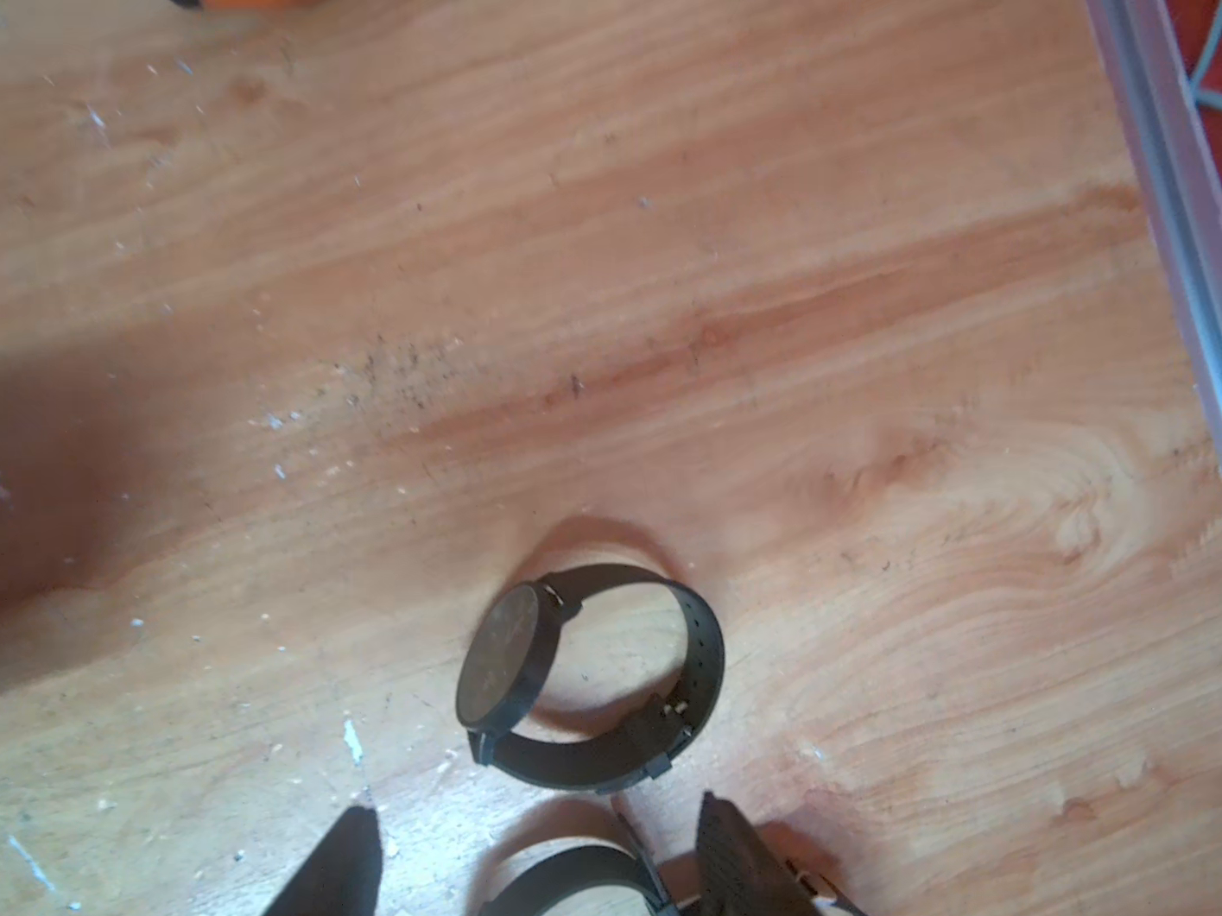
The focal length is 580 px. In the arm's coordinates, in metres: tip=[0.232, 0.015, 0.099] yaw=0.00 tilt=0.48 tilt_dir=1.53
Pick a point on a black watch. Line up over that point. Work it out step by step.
Black watch: at (603, 764)
Spot straight below the gripper: (540, 681)
Error right in the picture ≈ 0.018 m
Error up in the picture ≈ -0.018 m
Picture right, in the arm's axes = (cos(yaw), sin(yaw)) = (cos(0.00), sin(0.00)) = (1.000, 0.000)
Picture up, in the arm's axes = (-sin(yaw), cos(yaw)) = (0.000, 1.000)
Move = error right × picture right + error up × picture up = 0.018 × (1.000, 0.000) + (-0.018) × (0.000, 1.000) = (0.018, -0.018) m
Target = tip + move = (0.232, 0.015) + (0.018, -0.018) = (0.250, -0.003) m
Distance to move = √(0.018² + (-0.018)²) = 0.025 m
Lined up before the move (within 0.02 m)? 0.025 ≥ 0.02, so no
